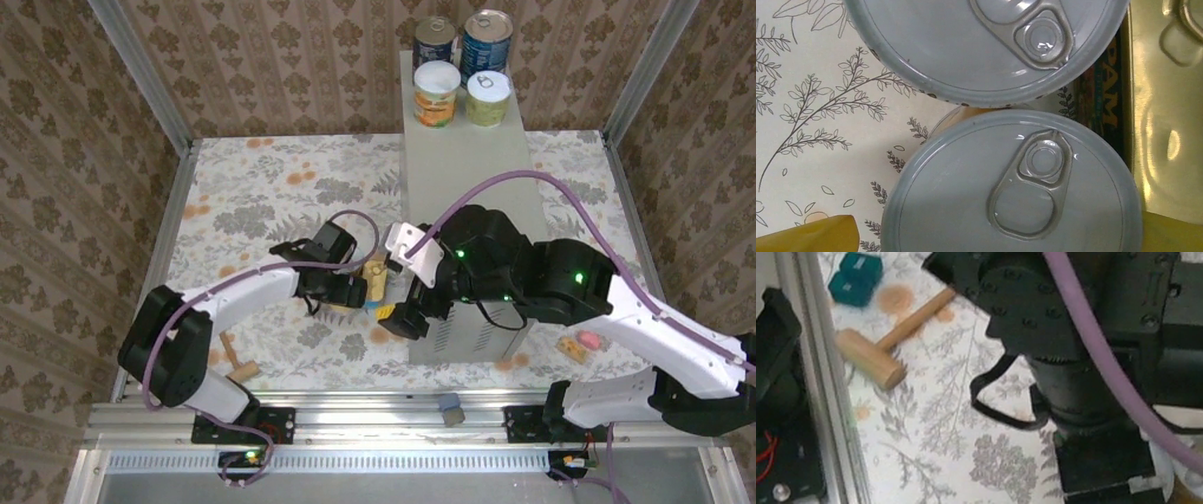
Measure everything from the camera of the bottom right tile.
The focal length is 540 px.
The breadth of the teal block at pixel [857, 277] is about 4.3 cm.
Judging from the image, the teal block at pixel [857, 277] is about 6.0 cm long.
